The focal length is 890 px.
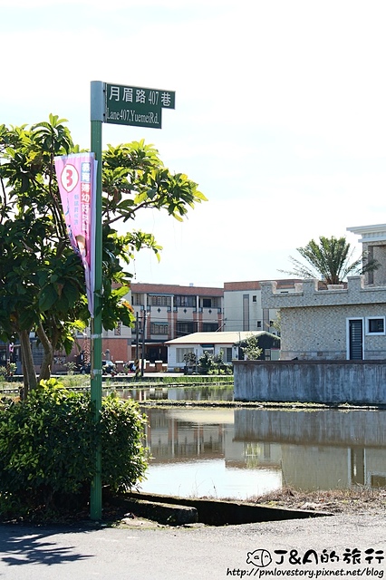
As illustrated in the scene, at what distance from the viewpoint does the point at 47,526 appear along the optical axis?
10055 mm

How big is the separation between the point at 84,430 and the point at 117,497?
1228 millimetres

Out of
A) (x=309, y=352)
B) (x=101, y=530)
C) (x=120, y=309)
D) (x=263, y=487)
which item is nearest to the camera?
(x=101, y=530)

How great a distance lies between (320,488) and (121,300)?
509cm

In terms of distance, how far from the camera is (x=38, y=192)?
1302 centimetres

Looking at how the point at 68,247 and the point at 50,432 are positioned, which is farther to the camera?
the point at 68,247

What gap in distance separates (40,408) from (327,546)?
4.27 m

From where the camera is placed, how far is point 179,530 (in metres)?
9.53

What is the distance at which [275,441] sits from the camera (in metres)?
24.0

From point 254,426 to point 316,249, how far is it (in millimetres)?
20189

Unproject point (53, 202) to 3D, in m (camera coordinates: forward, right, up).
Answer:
(12.86, -2.02, 1.27)

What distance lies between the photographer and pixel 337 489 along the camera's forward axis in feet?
44.8

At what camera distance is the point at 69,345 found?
14492 mm

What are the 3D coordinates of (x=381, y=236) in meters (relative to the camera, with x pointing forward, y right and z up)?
(47.47, 10.06, 2.83)

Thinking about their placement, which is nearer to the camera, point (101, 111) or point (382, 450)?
point (101, 111)

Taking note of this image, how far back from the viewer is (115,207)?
12.9 m

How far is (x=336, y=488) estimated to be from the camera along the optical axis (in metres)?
14.4

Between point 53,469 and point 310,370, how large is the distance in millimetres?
29746

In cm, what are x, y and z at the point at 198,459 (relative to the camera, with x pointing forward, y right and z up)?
(2008, 13, -384)

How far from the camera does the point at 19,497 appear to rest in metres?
10.6

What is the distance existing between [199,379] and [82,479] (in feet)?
182

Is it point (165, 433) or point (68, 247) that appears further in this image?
point (165, 433)

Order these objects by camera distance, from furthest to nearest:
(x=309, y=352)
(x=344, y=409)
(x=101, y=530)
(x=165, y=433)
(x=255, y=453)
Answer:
1. (x=309, y=352)
2. (x=344, y=409)
3. (x=165, y=433)
4. (x=255, y=453)
5. (x=101, y=530)
